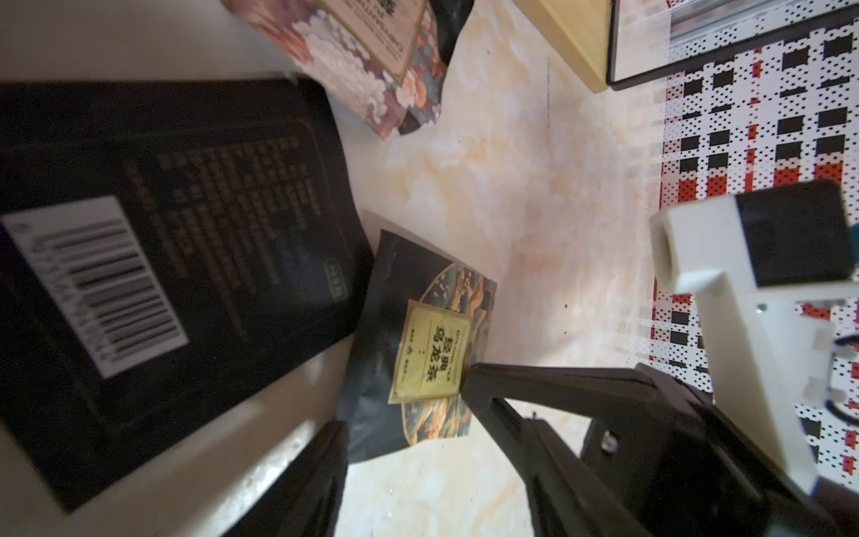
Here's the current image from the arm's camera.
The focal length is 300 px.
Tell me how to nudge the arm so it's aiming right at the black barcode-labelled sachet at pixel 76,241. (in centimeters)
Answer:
left 7.5 and up 6.4
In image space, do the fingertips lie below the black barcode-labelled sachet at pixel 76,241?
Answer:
yes
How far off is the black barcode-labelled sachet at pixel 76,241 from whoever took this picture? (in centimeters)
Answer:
6.3
